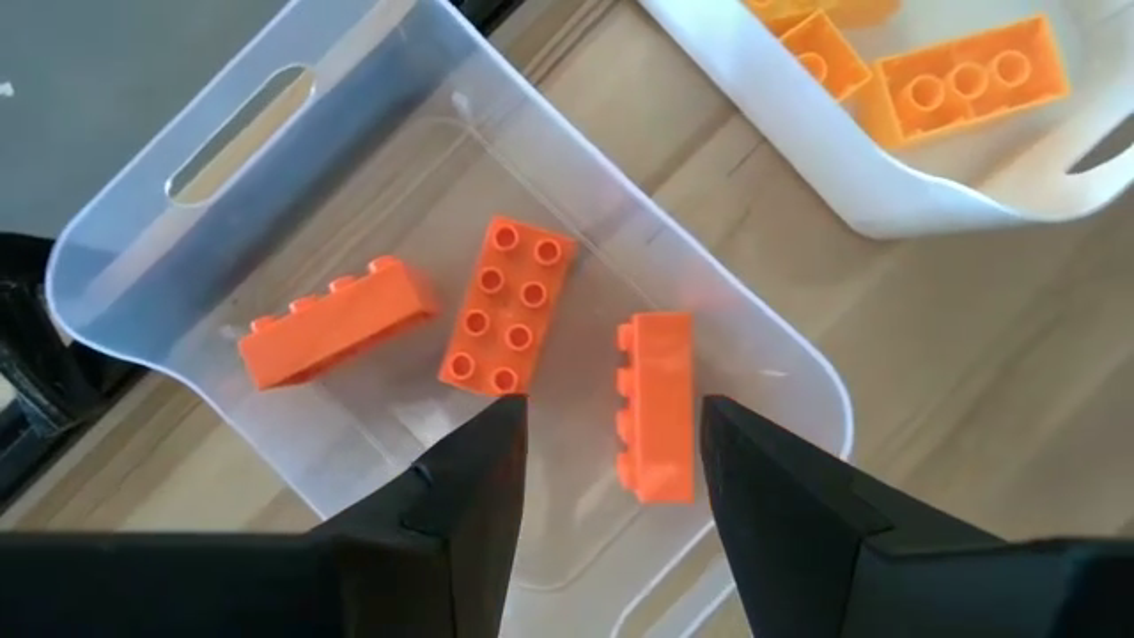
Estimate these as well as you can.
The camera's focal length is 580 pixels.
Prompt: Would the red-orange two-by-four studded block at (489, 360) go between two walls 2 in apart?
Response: Yes.

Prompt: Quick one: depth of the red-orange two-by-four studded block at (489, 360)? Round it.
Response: 8 in.

